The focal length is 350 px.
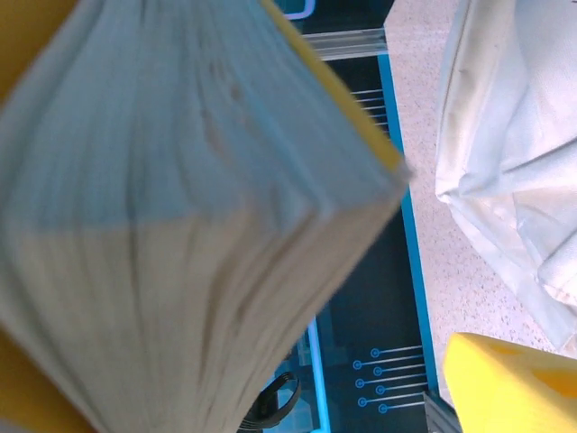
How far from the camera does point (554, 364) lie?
72 millimetres

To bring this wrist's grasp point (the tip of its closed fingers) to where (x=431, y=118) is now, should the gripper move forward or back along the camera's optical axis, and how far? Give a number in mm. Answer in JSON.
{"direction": "forward", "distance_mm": 443}

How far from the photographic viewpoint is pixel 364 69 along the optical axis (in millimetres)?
757

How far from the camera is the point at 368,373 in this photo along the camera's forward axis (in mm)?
704

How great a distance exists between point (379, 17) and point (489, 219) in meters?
0.52

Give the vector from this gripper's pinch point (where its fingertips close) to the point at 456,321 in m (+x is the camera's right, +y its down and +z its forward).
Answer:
(0.252, 0.120, 0.440)

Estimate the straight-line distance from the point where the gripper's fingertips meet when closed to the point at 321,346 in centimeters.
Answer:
65.6

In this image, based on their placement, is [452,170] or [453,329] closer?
[452,170]

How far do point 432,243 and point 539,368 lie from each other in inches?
21.64

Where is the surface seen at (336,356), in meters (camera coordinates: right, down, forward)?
(0.094, 0.274, 0.706)

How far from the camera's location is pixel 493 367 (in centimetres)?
7.2

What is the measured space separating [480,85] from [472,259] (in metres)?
0.25

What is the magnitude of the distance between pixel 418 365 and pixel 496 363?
2.366ft

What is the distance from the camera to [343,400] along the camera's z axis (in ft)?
2.29

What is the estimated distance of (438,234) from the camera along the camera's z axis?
561mm

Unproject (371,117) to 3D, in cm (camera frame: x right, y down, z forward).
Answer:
(17.4, -21.8, 74.9)

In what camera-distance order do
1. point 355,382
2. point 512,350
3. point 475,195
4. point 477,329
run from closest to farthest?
1. point 512,350
2. point 475,195
3. point 477,329
4. point 355,382

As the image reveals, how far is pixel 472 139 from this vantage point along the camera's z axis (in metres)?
0.34

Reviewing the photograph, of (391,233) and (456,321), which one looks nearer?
(456,321)

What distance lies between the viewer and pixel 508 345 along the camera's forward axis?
81 mm

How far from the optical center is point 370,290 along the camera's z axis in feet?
2.36

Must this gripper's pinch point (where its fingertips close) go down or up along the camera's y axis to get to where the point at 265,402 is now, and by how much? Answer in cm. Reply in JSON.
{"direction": "down", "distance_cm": 9.5}

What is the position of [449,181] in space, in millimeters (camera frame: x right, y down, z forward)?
(176, -42, 389)

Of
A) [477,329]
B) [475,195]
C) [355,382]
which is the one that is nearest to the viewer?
[475,195]

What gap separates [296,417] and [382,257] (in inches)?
14.17

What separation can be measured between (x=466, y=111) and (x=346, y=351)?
52.8 cm

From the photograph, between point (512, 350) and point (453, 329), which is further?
point (453, 329)
